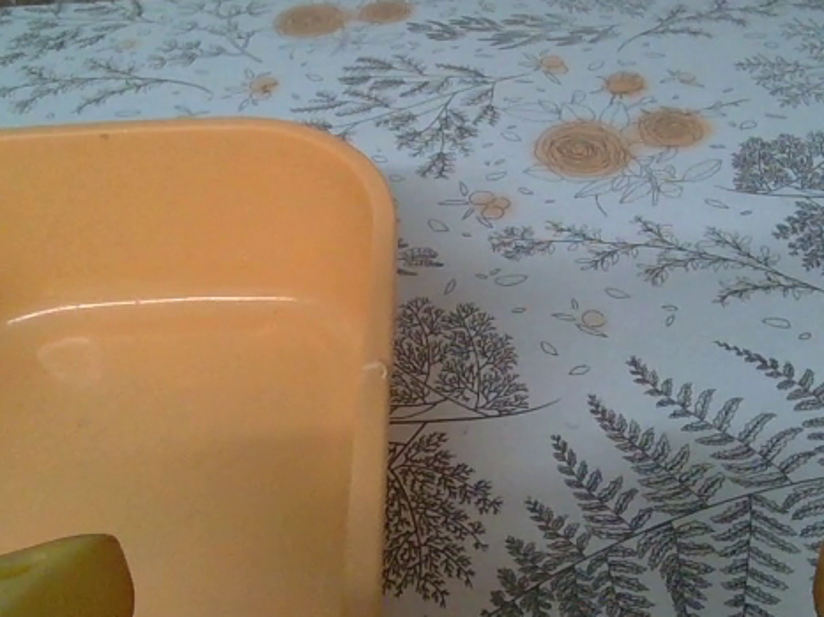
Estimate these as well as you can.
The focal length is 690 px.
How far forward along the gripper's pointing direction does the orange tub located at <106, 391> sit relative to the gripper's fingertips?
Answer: Close to 10.8 cm.
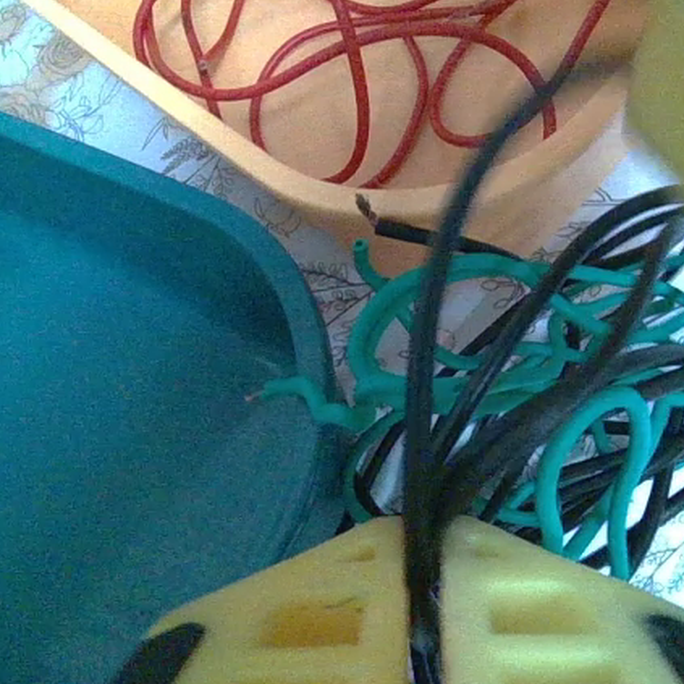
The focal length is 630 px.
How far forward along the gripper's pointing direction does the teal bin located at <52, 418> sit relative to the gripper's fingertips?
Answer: Close to 8.5 cm.
